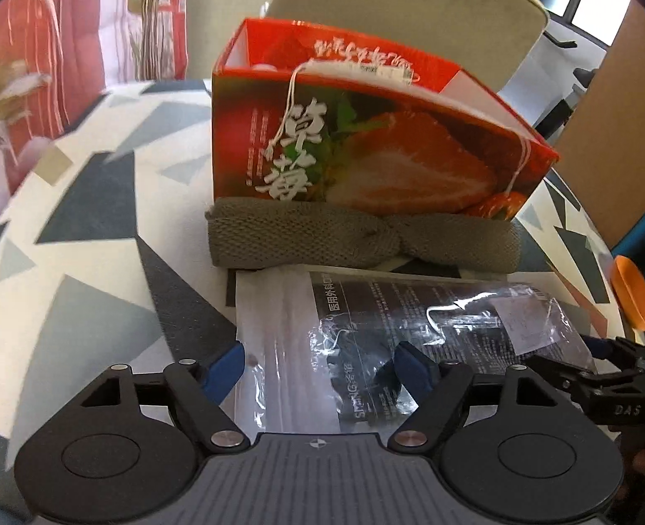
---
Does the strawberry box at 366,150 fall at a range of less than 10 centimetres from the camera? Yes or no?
No
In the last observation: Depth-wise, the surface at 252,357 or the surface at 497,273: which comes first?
surface at 252,357
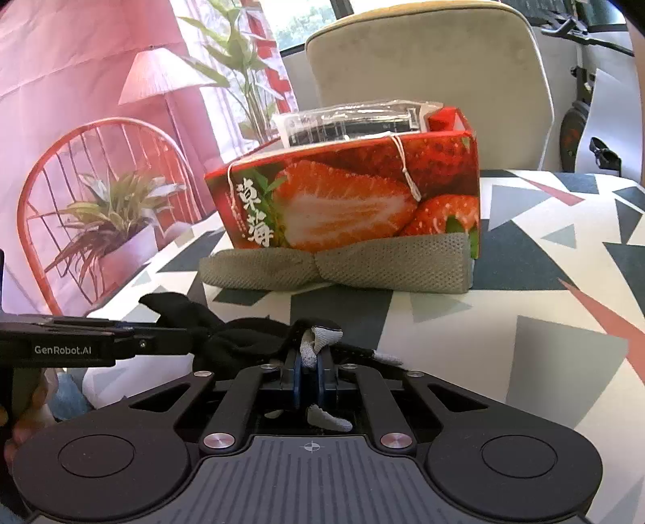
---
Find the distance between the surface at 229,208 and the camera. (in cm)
35.5
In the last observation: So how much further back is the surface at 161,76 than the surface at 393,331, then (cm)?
26.1
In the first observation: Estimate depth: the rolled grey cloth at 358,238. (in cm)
23.1
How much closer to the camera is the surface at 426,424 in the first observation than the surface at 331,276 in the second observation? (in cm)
22.8
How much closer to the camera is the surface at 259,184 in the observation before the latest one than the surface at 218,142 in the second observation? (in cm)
44.4
